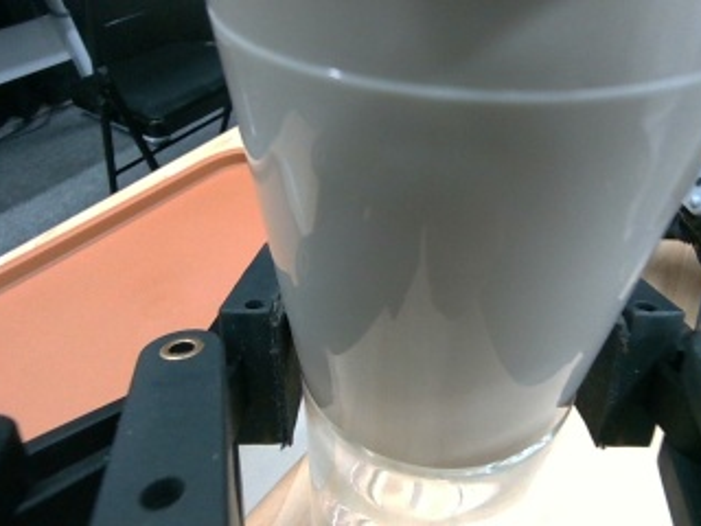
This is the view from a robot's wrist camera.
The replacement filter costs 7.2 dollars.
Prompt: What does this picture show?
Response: A black gripper holds a clear glass filled with a greyish-white liquid, with an orange tray-like surface and a black chair in the background.

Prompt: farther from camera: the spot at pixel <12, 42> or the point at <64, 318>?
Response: Farther: the spot at pixel <12, 42>

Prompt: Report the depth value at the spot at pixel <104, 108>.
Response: Depth: 109.7 cm.

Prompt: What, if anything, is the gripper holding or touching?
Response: It is holding a clear glass with cloudy, pale contents.

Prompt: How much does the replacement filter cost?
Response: The replacement filter costs 7.2 dollars.

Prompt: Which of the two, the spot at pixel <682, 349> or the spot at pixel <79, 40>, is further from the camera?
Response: The spot at pixel <79, 40> is deeper.

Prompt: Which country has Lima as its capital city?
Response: Peru

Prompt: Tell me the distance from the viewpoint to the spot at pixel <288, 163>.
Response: Close to 5.3 cm.

